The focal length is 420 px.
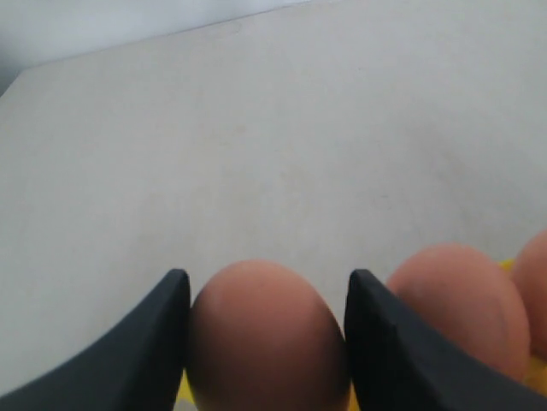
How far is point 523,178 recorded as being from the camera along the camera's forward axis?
24.0 cm

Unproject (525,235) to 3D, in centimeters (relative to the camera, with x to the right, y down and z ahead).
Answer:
(12.5, 2.4, 21.0)

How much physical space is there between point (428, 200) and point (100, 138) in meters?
0.283

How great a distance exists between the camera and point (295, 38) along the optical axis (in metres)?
0.468

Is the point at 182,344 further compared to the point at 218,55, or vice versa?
the point at 218,55

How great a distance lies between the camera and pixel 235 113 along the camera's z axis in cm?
36.5

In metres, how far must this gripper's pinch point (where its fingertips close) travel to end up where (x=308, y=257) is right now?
0.108

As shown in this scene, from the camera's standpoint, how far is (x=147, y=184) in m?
0.309

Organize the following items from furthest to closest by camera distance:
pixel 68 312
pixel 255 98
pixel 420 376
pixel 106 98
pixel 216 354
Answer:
1. pixel 106 98
2. pixel 255 98
3. pixel 68 312
4. pixel 216 354
5. pixel 420 376

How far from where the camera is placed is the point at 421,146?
28.0cm

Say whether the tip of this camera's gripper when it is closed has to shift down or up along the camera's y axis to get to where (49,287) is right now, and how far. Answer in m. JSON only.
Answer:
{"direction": "down", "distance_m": 0.026}

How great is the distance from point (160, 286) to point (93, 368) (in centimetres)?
3.4

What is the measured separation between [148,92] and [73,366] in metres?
0.396

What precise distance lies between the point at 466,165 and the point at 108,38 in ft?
1.578

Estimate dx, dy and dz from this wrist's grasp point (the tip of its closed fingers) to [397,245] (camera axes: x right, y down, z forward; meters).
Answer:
(0.066, -0.002, 0.100)

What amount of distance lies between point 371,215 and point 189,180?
133mm

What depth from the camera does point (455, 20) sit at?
1.395ft

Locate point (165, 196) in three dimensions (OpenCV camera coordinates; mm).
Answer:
(-74, 6, 294)

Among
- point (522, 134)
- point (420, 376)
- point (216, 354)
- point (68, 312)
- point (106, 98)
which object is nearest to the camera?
point (420, 376)

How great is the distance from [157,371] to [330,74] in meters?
0.339

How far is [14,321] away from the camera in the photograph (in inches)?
9.17

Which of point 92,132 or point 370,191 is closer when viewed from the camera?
point 370,191

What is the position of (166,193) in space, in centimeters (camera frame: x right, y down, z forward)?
(-7.4, 0.4, 29.6)

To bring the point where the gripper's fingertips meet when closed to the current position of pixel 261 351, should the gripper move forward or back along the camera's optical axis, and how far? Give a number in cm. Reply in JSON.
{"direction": "back", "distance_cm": 2.1}

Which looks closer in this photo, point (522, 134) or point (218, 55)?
point (522, 134)

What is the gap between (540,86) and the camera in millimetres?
308

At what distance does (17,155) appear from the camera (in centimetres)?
38.4
